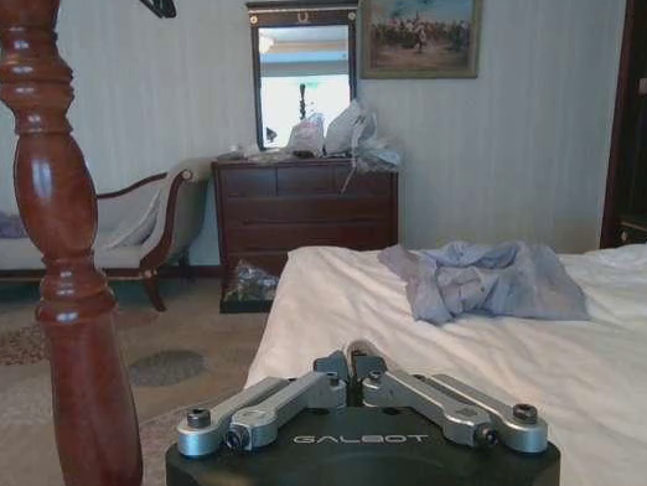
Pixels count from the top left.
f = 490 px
> Along the viewing direction, how far away is the wooden pole at (65, 259)?
0.54 m, roughly.
> Which sits in front relative to the camera, pixel (396, 139) or pixel (529, 318)?
pixel (529, 318)
> distance from camera to pixel (166, 318)?
Depth: 2.82 m.
